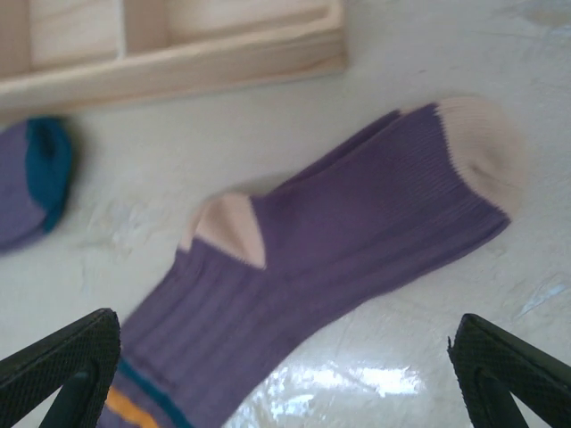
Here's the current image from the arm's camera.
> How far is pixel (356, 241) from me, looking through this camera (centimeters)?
roughly 19.1 cm
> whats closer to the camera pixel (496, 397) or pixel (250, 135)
pixel (496, 397)
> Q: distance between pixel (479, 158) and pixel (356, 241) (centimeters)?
roughly 7.8 cm
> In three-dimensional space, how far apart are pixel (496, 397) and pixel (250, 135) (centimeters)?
roughly 17.8 cm
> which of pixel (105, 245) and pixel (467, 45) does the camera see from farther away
pixel (105, 245)
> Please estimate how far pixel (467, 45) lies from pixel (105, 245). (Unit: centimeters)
roughly 25.5 cm
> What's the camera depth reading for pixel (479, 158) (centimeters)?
roughly 18.4 cm
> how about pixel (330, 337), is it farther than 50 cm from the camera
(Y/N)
N
